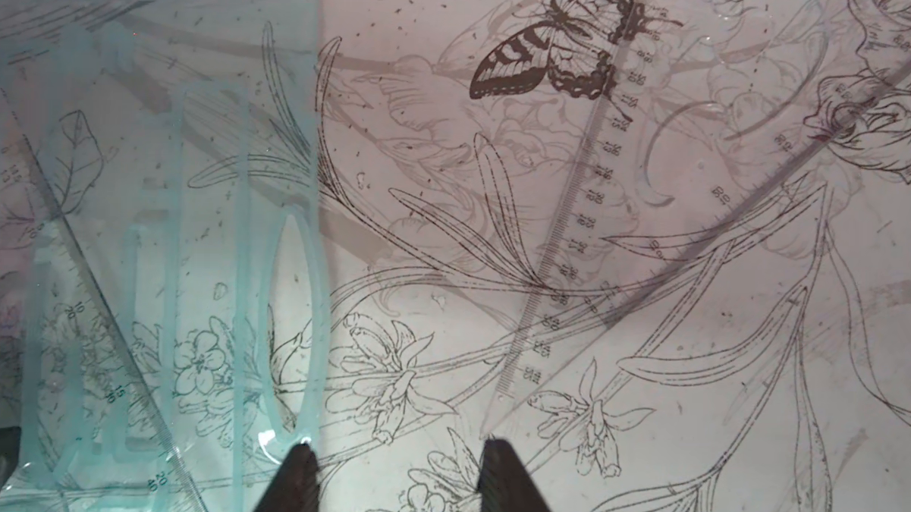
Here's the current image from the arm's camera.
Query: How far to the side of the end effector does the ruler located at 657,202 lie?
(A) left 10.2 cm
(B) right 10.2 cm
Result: B
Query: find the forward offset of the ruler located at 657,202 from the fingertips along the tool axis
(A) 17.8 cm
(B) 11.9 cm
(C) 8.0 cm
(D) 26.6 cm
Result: B
